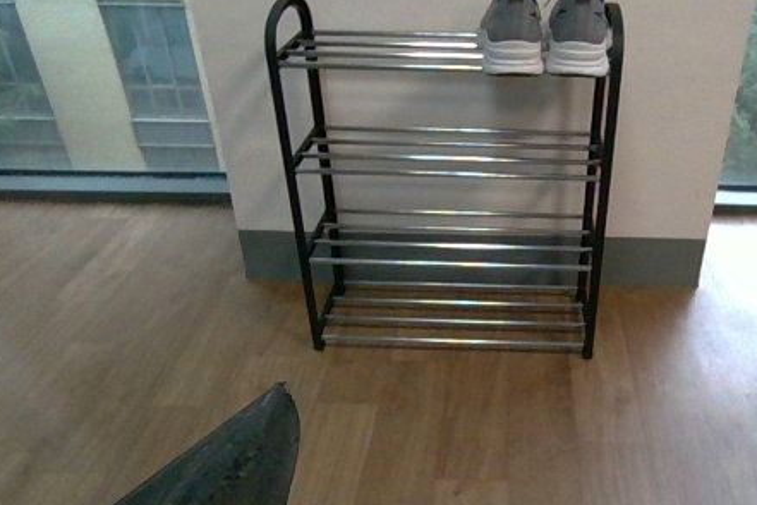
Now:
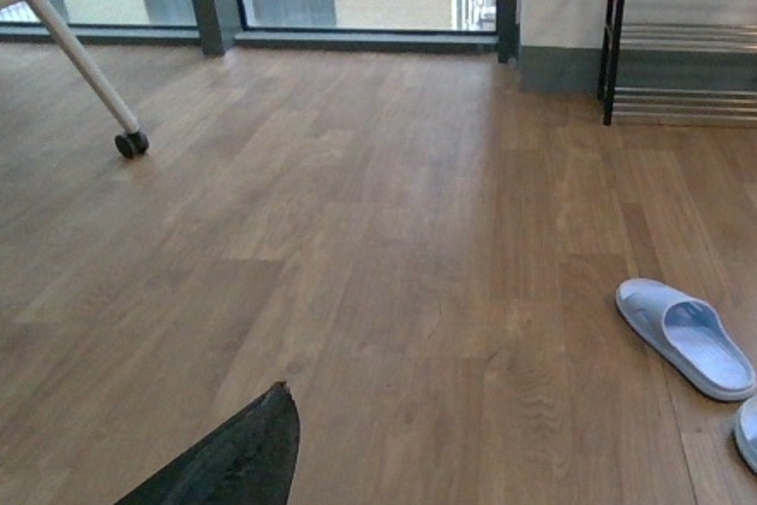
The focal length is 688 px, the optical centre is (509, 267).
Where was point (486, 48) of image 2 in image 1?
hidden
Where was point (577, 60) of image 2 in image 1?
hidden
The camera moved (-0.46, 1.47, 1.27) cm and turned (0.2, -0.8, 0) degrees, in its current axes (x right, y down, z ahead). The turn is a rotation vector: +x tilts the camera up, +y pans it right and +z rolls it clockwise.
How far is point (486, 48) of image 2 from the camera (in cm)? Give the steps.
Match in image 1: hidden, so can't triangulate
Depth by eye ≈ 193.0 cm
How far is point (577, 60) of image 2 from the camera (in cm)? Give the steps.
Match in image 1: hidden, so can't triangulate
Depth by eye ≈ 157.7 cm
